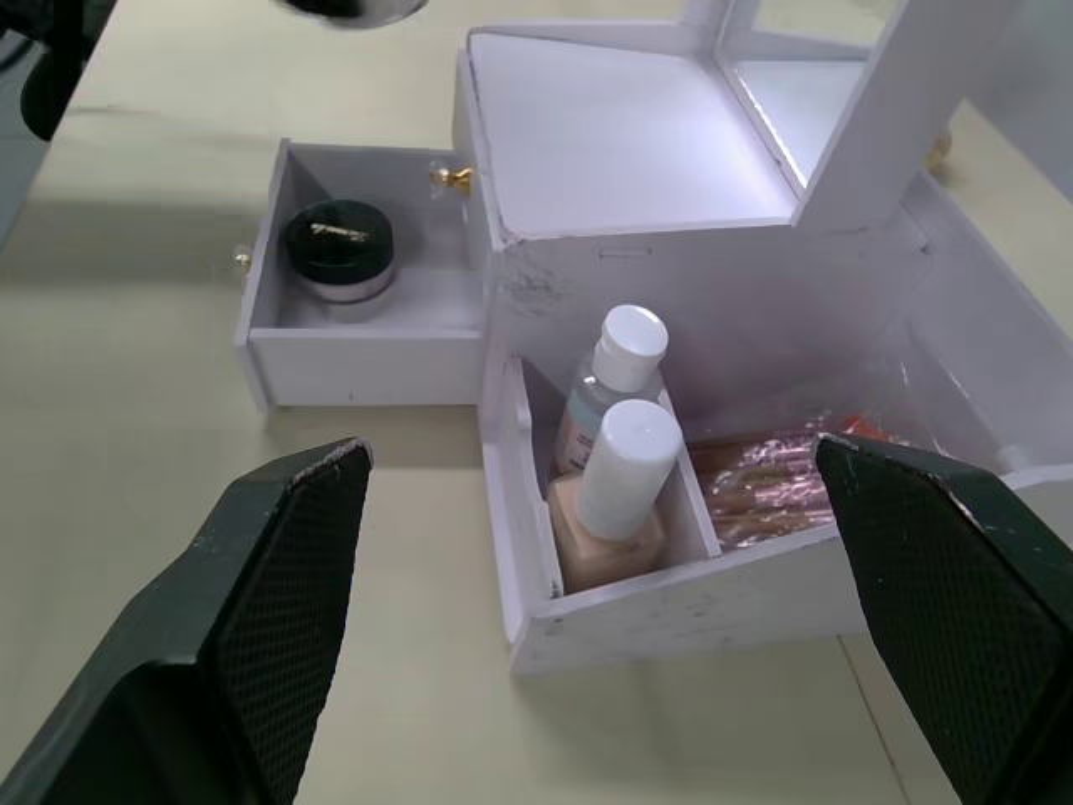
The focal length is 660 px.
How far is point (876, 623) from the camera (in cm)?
8.7
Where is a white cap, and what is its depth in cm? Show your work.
Pixel: (639, 443)
Endpoints: (593, 454), (659, 487)
Apparent size = sqrt((659 - 593)**2 + (487 - 454)**2) = 74 px
Real size ~ 2.1 cm
Distance = focal length * real size / apparent size = 660 * 2.1 / 74 = 18.7 cm
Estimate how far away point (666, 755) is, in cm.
23.1
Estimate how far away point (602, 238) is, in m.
0.234
